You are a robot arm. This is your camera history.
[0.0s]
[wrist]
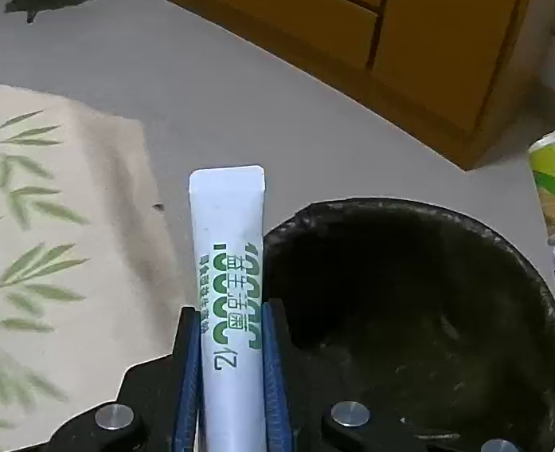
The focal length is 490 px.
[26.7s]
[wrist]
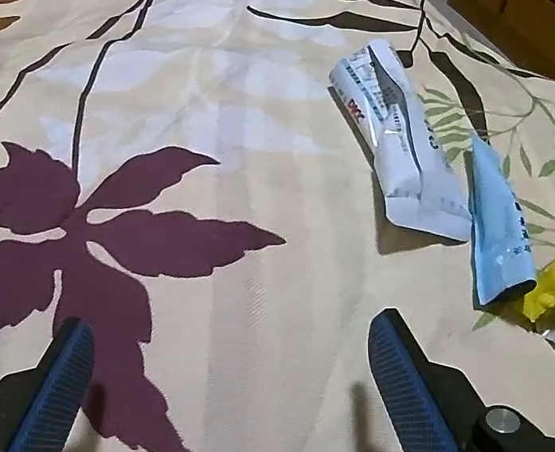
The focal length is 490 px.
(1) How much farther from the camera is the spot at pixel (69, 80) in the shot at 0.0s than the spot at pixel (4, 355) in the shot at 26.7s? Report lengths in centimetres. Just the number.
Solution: 120.1
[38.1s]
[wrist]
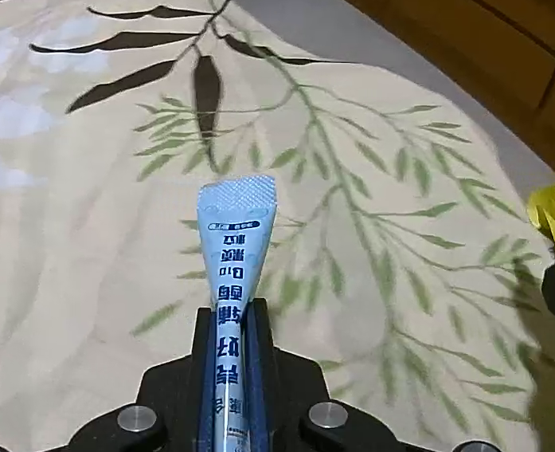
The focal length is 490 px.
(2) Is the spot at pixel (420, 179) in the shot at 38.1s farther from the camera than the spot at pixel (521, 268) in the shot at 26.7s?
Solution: yes
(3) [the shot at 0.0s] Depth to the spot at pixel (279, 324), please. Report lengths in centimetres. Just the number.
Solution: 11.1
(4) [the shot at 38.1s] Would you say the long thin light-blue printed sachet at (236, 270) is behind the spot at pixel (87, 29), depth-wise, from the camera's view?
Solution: no
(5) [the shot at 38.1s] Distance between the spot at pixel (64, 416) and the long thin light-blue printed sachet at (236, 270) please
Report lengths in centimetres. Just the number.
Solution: 7.9
